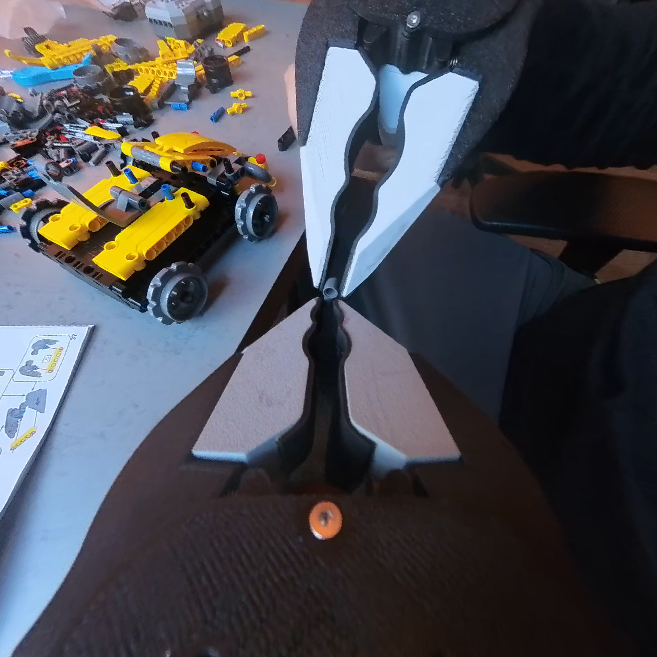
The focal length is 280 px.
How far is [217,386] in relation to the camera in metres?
0.082

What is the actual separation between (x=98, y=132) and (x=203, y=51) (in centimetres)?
19.3

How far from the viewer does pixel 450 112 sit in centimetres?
11.3

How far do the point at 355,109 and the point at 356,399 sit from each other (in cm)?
12.1

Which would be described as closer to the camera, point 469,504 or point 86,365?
point 469,504

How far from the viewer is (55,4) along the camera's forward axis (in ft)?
1.235

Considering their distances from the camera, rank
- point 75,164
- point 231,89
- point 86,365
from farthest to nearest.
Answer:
point 231,89 → point 75,164 → point 86,365

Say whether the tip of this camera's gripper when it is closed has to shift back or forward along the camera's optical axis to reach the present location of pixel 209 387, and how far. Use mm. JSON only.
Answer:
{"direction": "back", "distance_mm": 70}

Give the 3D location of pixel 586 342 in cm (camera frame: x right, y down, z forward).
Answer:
(16.9, 0.9, 18.0)

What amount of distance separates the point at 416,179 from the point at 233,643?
14.3 cm

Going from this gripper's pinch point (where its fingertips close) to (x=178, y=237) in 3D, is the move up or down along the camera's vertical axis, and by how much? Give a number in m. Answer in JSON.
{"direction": "up", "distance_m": 0.046}

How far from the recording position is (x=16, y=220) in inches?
8.83

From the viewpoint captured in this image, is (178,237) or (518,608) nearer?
(518,608)

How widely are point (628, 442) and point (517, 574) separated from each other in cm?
14.8

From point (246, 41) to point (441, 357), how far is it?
0.496m

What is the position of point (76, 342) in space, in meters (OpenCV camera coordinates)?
(-0.157, 0.009, 0.172)

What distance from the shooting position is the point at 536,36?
0.176m

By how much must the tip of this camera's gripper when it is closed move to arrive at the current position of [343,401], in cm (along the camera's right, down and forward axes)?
(0.4, 3.6, -7.4)

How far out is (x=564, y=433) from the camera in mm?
163

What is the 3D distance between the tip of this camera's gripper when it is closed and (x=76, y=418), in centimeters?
15.5

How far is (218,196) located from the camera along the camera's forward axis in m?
0.198

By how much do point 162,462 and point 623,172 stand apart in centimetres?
157.3

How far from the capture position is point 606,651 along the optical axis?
0.040m

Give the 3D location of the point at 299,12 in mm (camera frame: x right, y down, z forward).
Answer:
(-46, -501, 437)

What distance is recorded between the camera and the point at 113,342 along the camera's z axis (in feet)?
0.575

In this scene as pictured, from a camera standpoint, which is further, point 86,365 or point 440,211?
point 440,211

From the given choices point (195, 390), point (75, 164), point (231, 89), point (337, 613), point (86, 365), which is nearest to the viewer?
point (337, 613)
